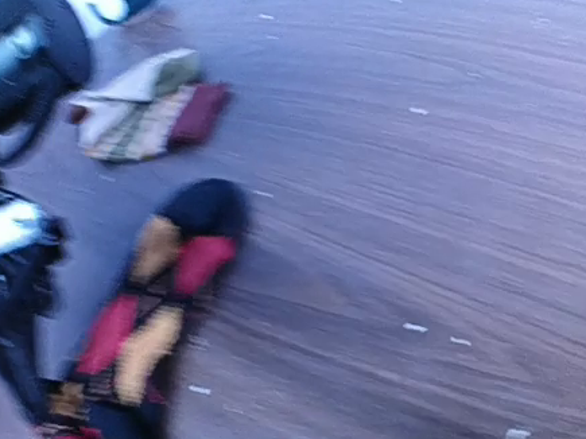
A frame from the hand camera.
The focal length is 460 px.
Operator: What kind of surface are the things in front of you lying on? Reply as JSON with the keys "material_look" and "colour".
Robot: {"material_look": "wood grain", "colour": "greyish brown"}
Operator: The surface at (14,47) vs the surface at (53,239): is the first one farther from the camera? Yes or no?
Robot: Yes
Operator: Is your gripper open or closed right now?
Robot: Can't tell from this view.
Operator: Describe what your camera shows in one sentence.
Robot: A blurry view shows a dark sock-like item with red and tan diamonds and a folded cloth item in white, green and maroon on a wood-grain surface, with dark mechanical parts at the left edge.
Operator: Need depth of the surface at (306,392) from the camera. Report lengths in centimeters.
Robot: 19.7
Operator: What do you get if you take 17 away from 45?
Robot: Taking 17 away from 45 leaves 28.
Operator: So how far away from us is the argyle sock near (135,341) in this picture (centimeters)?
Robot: 23.5
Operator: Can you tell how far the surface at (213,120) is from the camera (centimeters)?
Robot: 35.8
